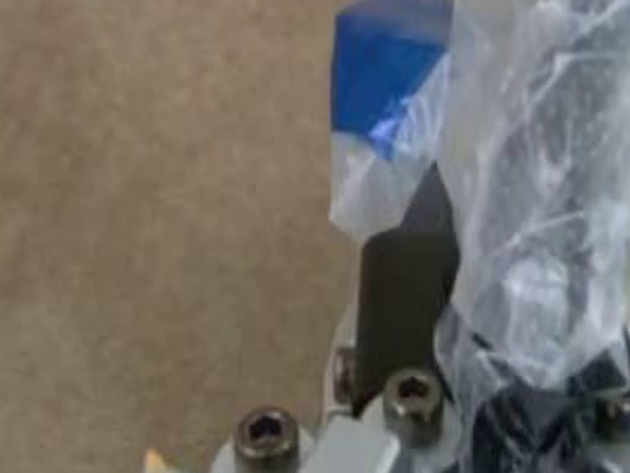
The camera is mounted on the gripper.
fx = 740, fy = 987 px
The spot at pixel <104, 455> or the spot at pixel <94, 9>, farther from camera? spot at pixel <94, 9>
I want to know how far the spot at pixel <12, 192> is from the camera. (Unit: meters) 0.417
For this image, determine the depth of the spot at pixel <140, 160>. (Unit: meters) 0.440
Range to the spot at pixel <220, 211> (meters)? 0.445
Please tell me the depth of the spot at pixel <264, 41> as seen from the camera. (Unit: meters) 0.481
